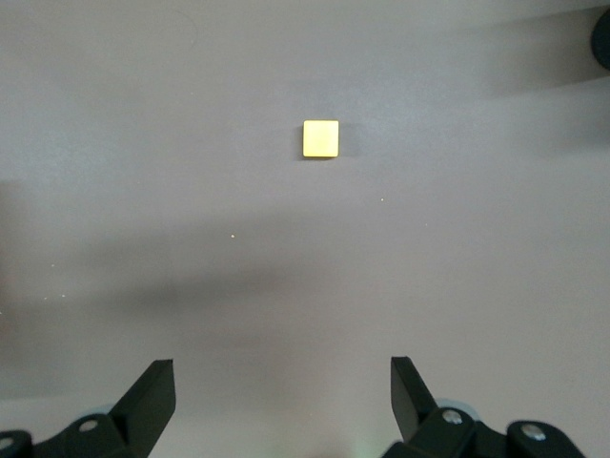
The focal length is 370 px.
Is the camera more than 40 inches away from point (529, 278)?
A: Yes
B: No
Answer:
B
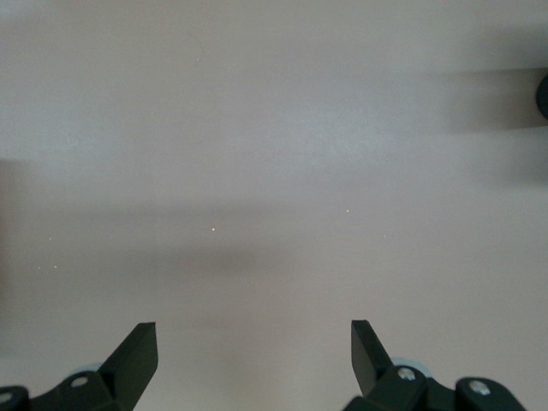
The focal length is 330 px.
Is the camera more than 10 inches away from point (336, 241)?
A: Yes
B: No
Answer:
A
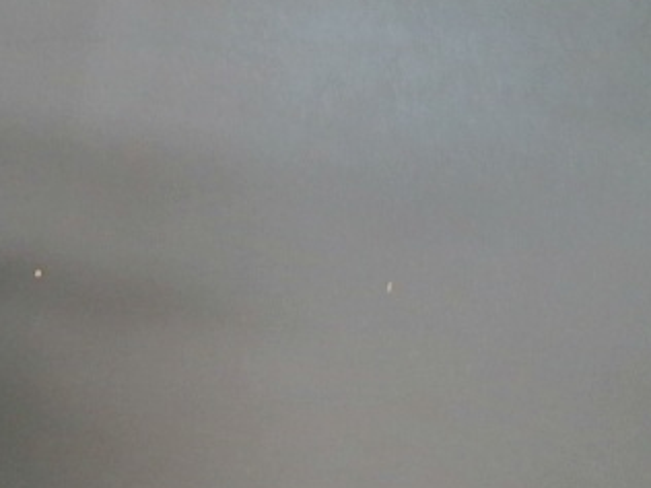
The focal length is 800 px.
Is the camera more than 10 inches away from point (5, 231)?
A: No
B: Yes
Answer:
B
